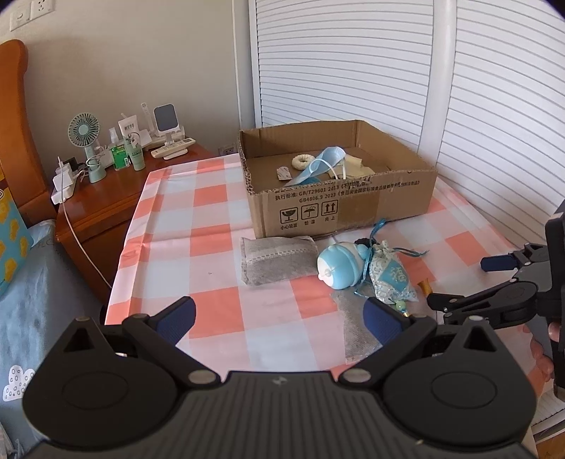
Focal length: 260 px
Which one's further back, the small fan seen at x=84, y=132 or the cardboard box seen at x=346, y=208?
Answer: the small fan
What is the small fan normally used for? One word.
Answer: Cooling
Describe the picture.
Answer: A black gripper reaches over a checked table holding an open cardboard box, grey pouches and blue patterned items, with a small fan on a wooden stand behind.
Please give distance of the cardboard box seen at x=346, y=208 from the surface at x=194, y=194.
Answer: 10.0 in
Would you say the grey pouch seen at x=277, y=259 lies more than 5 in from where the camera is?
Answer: yes
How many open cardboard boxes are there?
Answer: There is one open cardboard box.
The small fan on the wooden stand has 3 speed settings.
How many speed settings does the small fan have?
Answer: The small fan has 3 speed settings.
